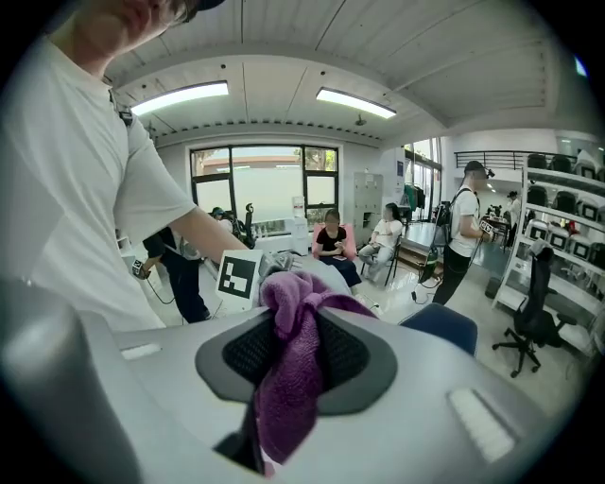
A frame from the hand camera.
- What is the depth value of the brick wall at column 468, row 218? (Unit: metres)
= Not in view.
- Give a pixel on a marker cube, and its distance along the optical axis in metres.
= column 239, row 275, 0.18 m
